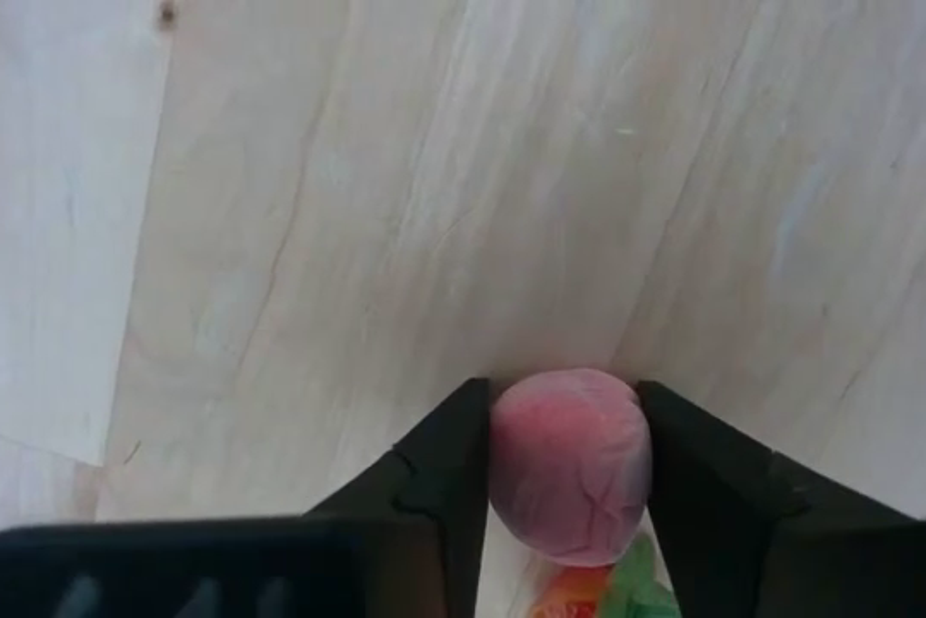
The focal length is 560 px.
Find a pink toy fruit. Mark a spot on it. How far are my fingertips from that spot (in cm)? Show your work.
Where the fingertips would meet: at (572, 411), depth ≈ 11.0 cm
Pink toy fruit: at (568, 462), depth ≈ 8.6 cm
Forward = object depth - fingertip depth = 8.6 - 11.0 = -2.4 cm
Right of the fingertips ≈ -0.3 cm
Down from the fingertips ≈ 0.4 cm
Distance = √(forward² + right² + down²) = √((-2.4)² + (-0.3)² + 0.4²) = 2.5 cm
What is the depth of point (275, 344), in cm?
10.8
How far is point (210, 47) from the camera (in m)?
0.095
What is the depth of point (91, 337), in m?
0.109
